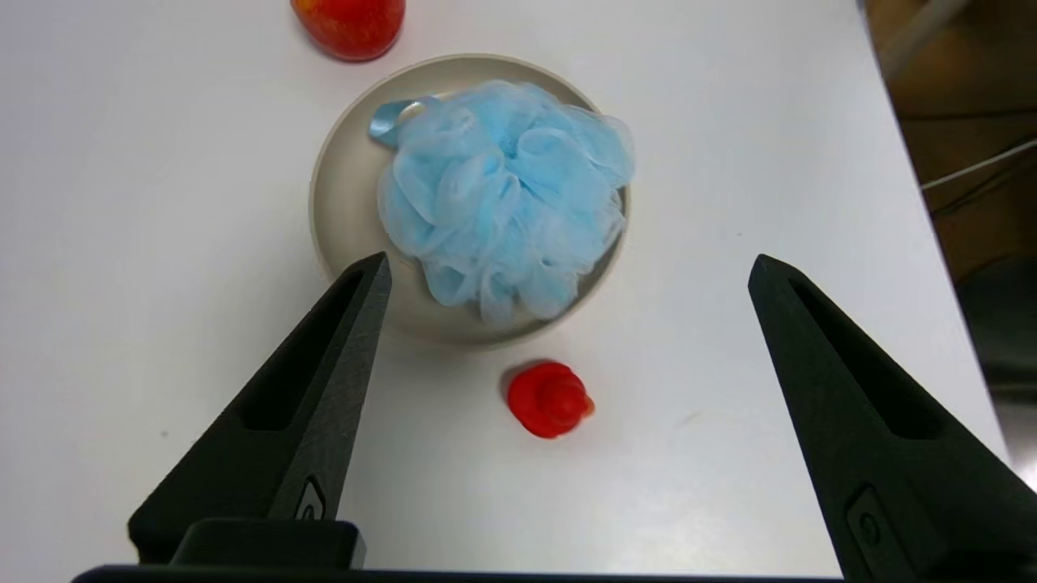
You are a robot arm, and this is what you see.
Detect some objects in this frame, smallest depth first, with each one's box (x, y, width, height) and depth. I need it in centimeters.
- blue mesh bath sponge: [378, 81, 256, 243]; 28.1 cm
- red rubber toy: [507, 362, 88, 77]; 31.6 cm
- beige plate: [310, 54, 313, 295]; 37.3 cm

